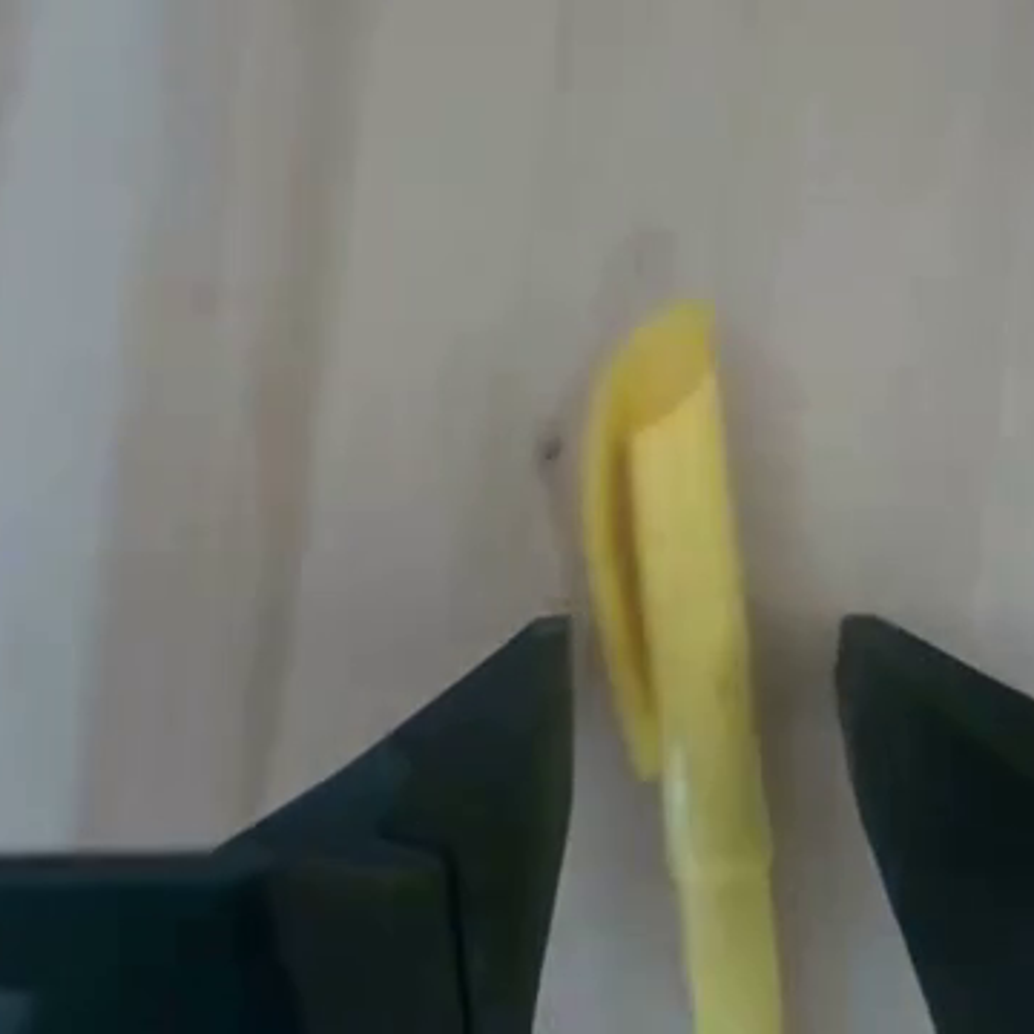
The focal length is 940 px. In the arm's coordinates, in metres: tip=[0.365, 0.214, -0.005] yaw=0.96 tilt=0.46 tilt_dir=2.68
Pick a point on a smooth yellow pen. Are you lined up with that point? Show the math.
Smooth yellow pen: at (682, 662)
Going straight down, the gripper lands at: (708, 674)
Error right in the image ≈ -0.003 m
Error up in the image ≈ 0.002 m
Image right, in the arm's axes = (cos(yaw), sin(yaw)) = (cos(0.96), sin(0.96)) = (0.574, 0.819)
Image up, in the arm's axes = (-sin(yaw), cos(yaw)) = (-0.819, 0.574)
Move = error right × image right + error up × image up = -0.003 × (0.574, 0.819) + 0.002 × (-0.819, 0.574) = (-0.003, -0.001) m
Target = tip + move = (0.365, 0.214) + (-0.003, -0.001) = (0.362, 0.213) m
Distance to move = √((-0.003)² + (-0.001)²) = 0.003 m
Lined up (within 0.02 m)? 0.003 < 0.02, so yes
